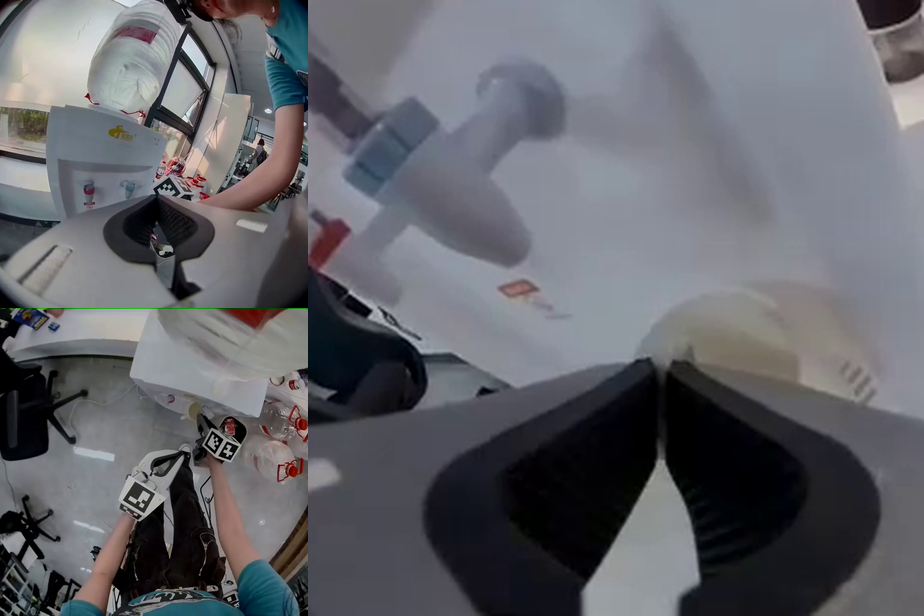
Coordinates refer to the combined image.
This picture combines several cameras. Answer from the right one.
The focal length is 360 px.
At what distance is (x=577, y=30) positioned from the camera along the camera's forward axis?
73 millimetres

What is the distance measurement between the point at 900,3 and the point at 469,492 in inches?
19.14

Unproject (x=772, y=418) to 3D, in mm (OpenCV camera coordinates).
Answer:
(33, 26, 78)

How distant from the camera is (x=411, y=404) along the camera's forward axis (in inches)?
35.43

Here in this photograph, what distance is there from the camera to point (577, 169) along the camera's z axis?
11.4cm

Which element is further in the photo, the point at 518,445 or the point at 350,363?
the point at 350,363

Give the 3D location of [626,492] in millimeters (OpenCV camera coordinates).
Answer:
(2, 52, 104)

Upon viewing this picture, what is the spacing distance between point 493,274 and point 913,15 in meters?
0.478

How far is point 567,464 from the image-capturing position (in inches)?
3.08

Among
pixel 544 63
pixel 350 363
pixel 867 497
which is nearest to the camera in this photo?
pixel 867 497

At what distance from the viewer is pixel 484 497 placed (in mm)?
56

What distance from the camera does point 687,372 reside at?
0.340ft

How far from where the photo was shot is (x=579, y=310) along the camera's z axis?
20.2cm

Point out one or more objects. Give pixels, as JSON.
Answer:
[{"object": "blue tap", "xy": [436, 151]}, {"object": "cup", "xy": [766, 334]}]

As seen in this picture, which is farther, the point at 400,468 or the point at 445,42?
the point at 445,42

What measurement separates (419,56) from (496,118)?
0.116 feet

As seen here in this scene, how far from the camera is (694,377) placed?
0.331 feet

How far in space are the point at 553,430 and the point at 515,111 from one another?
0.095 metres
